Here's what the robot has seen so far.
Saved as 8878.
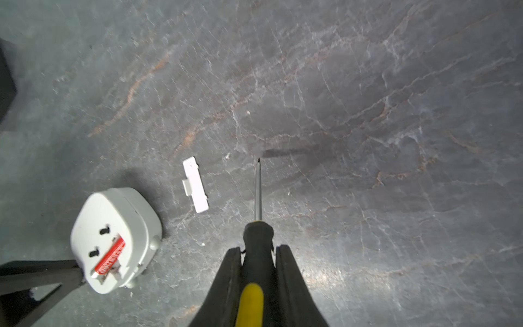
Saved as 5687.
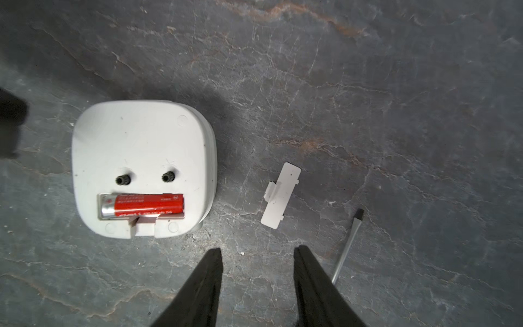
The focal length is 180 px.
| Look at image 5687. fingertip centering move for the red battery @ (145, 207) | Left by 7.8 cm; up by 0.3 cm. |
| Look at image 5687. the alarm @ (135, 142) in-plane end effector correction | Left by 8.5 cm; up by 4.1 cm. |
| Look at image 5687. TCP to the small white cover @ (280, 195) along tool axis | 7.5 cm. |
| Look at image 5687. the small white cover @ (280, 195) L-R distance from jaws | Right by 2.0 cm. |
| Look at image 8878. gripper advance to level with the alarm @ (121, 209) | 9.3 cm. |
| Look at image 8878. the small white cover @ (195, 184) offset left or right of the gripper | Left by 7.2 cm. |
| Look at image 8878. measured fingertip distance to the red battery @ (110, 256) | 19.4 cm. |
